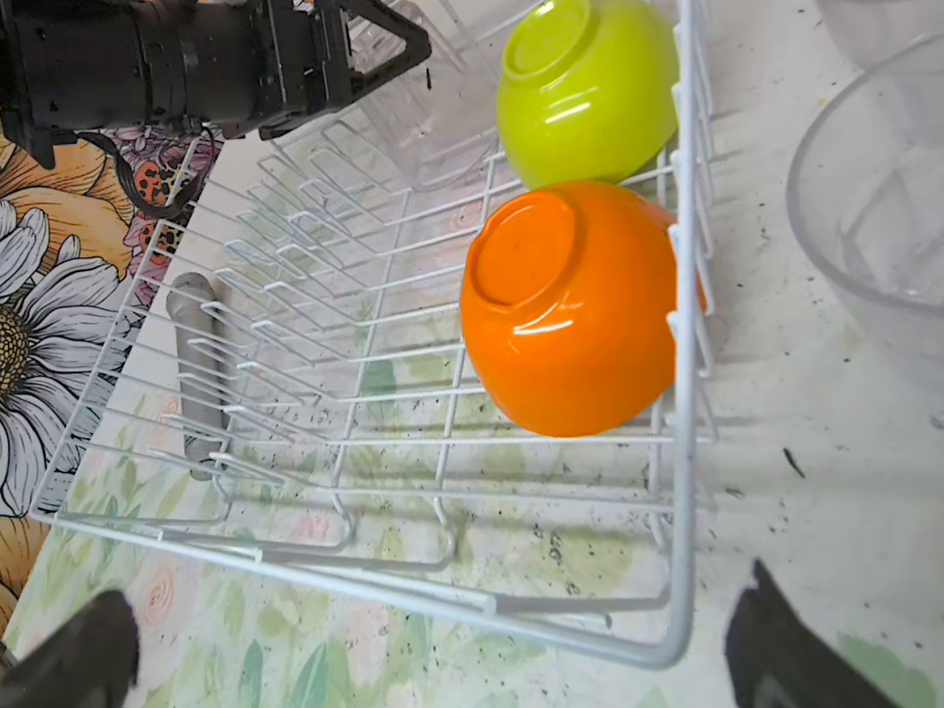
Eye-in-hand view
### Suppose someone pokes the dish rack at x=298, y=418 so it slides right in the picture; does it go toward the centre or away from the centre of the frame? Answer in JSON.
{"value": "toward the centre"}

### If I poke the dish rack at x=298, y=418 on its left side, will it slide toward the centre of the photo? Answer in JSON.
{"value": "yes"}

